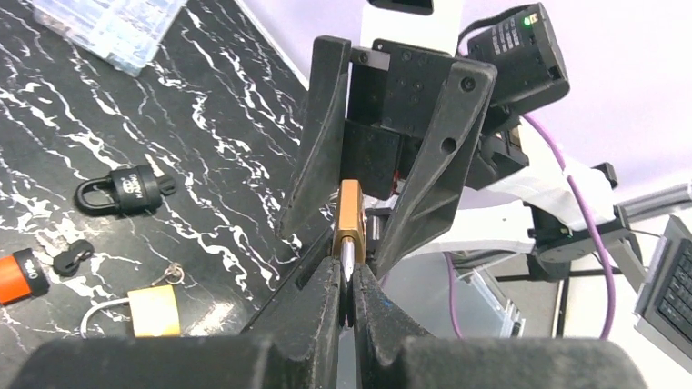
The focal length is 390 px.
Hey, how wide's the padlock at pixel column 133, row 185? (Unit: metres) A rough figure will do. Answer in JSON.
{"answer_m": 0.06}
